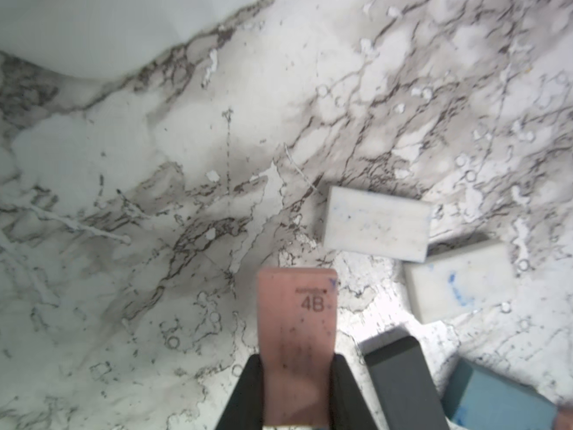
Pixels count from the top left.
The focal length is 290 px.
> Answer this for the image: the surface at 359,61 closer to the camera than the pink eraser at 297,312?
No.
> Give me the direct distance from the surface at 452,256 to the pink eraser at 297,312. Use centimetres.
~7.8 centimetres.
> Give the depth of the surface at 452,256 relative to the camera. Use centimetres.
~12.3 centimetres.
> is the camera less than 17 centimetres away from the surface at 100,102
Yes.
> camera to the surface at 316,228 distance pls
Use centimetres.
~12.6 centimetres.
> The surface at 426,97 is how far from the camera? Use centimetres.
~12.3 centimetres.
